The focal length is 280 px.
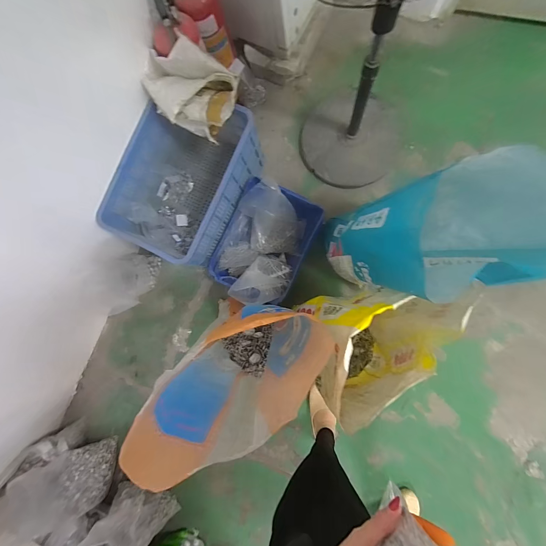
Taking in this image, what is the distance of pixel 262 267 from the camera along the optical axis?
100.2 centimetres

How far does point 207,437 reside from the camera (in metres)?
0.554

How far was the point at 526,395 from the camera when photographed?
3.290 feet

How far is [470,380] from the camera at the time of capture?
1.012 m

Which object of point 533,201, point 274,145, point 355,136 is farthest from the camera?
point 274,145

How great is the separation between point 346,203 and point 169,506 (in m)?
1.350

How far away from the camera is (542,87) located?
1137mm

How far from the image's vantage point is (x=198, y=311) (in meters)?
1.121

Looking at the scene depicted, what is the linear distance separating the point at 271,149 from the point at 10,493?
1.504 meters

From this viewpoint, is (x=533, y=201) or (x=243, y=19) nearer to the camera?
(x=533, y=201)

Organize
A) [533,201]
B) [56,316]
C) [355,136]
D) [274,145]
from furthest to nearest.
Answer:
[274,145] > [355,136] > [56,316] > [533,201]

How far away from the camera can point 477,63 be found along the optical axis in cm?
112.1

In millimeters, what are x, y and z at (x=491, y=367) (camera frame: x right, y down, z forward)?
(798, 346, 1017)

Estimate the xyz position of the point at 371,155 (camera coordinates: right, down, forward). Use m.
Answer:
(0.376, -0.450, 1.064)

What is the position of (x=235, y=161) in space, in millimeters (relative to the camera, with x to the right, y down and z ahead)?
(-117, -349, 869)

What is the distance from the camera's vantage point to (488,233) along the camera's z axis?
0.609m

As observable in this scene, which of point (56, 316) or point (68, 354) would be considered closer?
point (56, 316)

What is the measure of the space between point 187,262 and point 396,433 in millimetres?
979

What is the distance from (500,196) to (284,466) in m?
1.116

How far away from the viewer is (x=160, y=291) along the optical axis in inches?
44.07

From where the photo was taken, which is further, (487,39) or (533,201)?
(487,39)

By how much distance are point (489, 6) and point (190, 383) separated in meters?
1.619

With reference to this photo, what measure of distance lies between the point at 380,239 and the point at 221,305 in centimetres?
70.5
